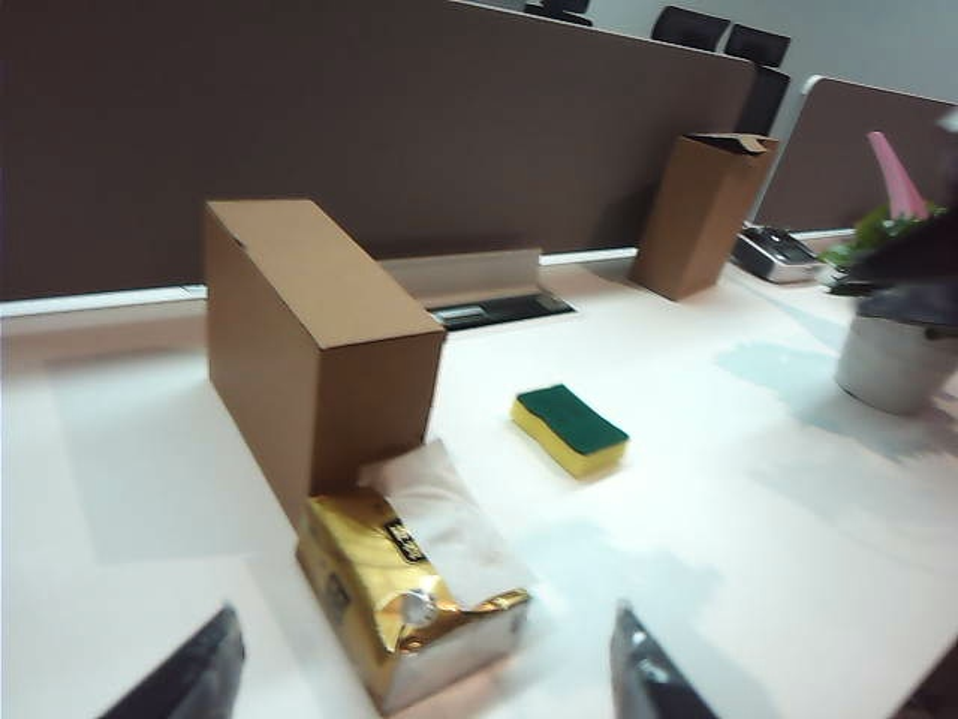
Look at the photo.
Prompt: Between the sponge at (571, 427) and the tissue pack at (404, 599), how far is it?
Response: 29.8 centimetres.

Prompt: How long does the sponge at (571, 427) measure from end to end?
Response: 11.8 centimetres.

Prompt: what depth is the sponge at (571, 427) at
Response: 65.9 centimetres.

